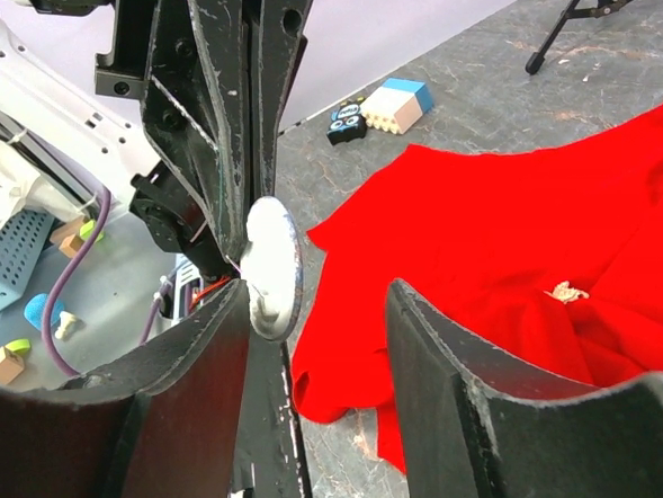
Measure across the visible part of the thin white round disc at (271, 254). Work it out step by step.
Actual span ≈ 4.1 cm
Endpoints: (271, 196), (271, 340)
Apparent span = 340 - 196 = 144 px
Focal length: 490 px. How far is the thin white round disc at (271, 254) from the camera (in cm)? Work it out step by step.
Depth = focal length * actual span / apparent span = 490 * 4.1 / 144 = 14.0 cm
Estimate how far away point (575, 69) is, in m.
0.511
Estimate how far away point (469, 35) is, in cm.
65.9
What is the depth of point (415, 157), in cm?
52.6
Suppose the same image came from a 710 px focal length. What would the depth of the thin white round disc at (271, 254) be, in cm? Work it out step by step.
Depth = focal length * actual span / apparent span = 710 * 4.1 / 144 = 20.2 cm
